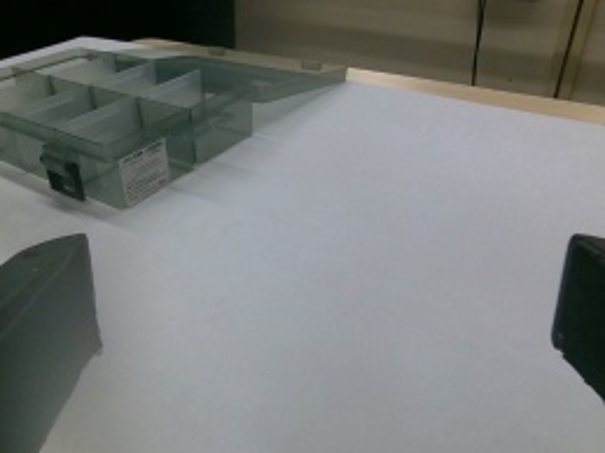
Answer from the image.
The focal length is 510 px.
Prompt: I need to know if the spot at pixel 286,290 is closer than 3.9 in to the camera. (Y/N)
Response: N

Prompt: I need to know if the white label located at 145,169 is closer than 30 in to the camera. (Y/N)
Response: Y

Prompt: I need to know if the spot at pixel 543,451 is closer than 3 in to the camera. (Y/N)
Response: N

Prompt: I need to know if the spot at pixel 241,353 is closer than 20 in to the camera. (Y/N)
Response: Y

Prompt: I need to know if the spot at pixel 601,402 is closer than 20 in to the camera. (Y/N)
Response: Y

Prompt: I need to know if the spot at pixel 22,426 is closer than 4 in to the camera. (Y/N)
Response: Y

